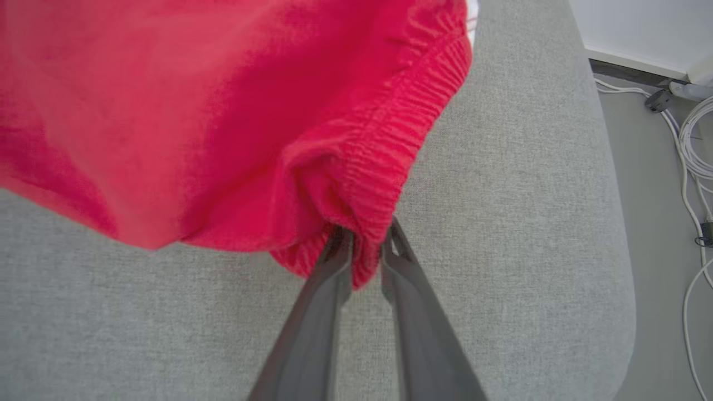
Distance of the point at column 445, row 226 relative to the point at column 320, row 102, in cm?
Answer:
The actual distance between the point at column 320, row 102 and the point at column 445, row 226 is close to 8.7 cm.
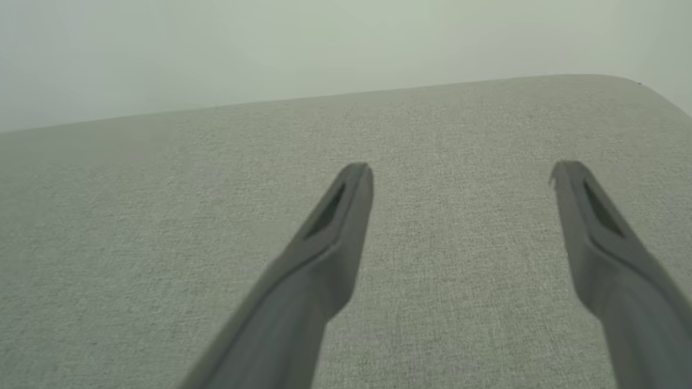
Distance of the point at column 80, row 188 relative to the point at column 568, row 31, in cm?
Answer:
The actual distance between the point at column 568, row 31 and the point at column 80, row 188 is close to 59.2 cm.
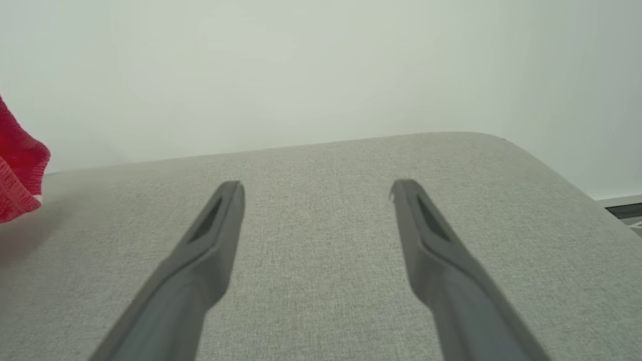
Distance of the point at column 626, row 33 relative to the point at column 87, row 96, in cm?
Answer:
The actual distance between the point at column 87, row 96 and the point at column 626, row 33 is close to 92.4 cm.
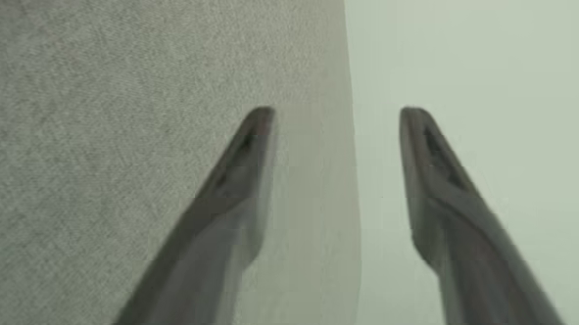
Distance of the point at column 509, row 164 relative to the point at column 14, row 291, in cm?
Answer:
The actual distance between the point at column 14, row 291 and the point at column 509, row 164 is close to 78.3 cm.
